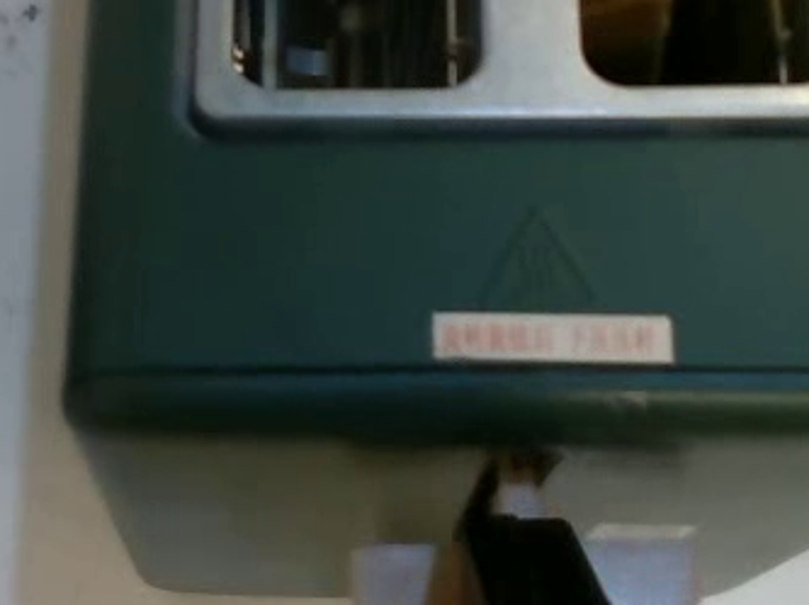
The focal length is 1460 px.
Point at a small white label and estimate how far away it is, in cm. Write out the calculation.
Location: (637, 341)
Opposite edges: (433, 337), (673, 341)
Size in the image = √((673 - 433)² + (341 - 337)²) = 240 px
Actual size ≈ 3.1 cm
Distance from the camera = focal length · actual size / size in the image = 1460 · 3.1 / 240 = 18.9 cm
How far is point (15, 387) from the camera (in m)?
0.36
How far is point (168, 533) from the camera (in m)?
0.26
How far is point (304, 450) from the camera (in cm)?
20.1
